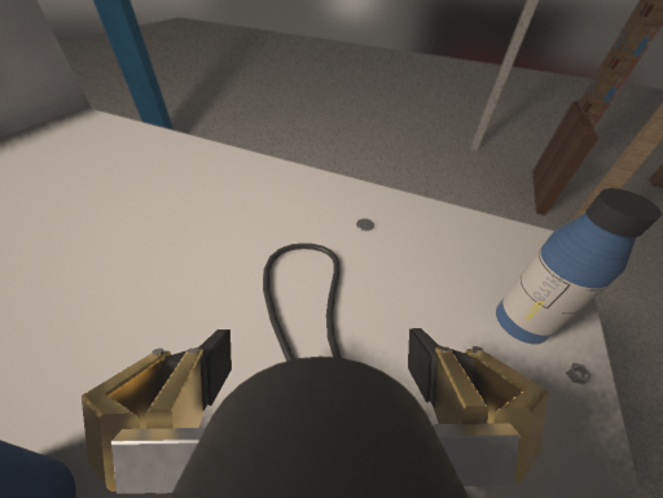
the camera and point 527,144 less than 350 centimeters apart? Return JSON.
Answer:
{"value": true}
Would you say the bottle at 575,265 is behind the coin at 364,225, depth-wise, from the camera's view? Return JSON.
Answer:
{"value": false}
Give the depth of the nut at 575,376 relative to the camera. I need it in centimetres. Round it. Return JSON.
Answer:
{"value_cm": 23}
